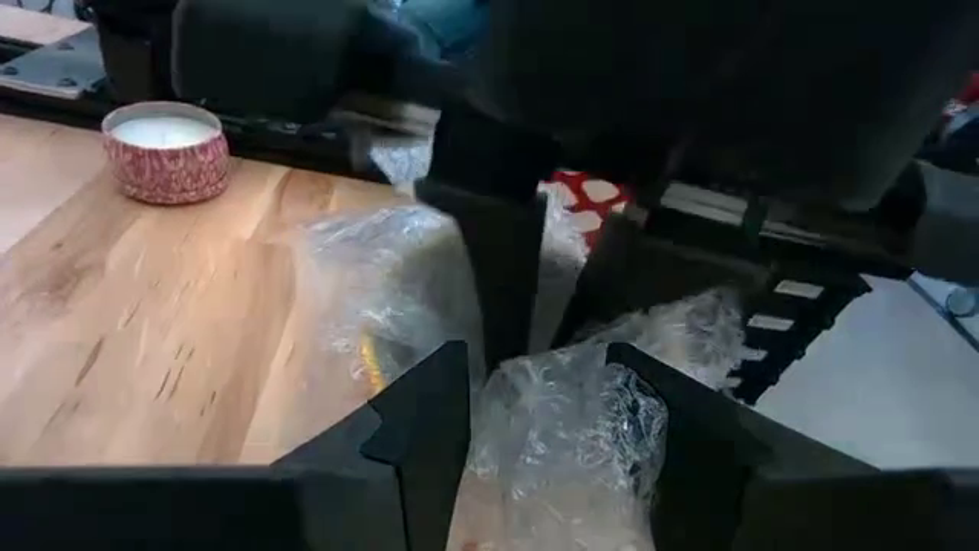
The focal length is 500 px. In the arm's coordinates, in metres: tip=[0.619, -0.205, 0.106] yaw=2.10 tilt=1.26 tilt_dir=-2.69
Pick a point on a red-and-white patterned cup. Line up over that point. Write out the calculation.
Red-and-white patterned cup: pixel (164, 136)
Spot straight below the gripper: (539, 367)
Offset right in the image: about -0.182 m
Offset up in the image: about 0.191 m
Image right, in the arm's axes = (cos(yaw), sin(yaw)) = (cos(2.10), sin(2.10)) = (-0.505, 0.863)
Image up, in the arm's axes = (-sin(yaw), cos(yaw)) = (-0.863, -0.505)
Move = offset right * image right + offset up * image up = -0.182 * (-0.505, 0.863) + 0.191 * (-0.863, -0.505) = (-0.073, -0.254) m
Goal = tip + move = (0.619, -0.205) + (-0.073, -0.254) = (0.546, -0.459) m
Length of the move = sqrt((-0.073)^2 + (-0.254)^2) = 0.264 m
Lined up before moving (within 0.02 m)? 0.264 >= 0.02, so no
